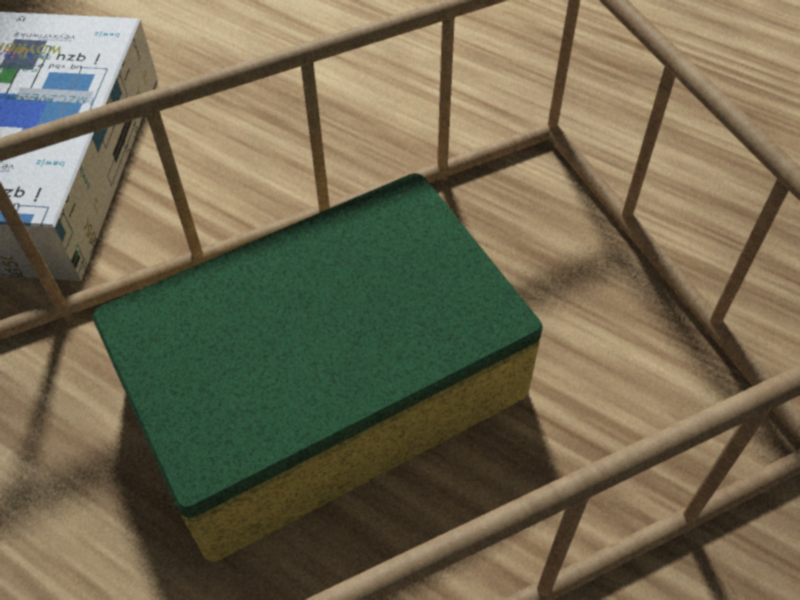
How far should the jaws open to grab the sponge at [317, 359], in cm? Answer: Roughly 10.9 cm
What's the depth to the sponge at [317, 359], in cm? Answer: Roughly 24.5 cm
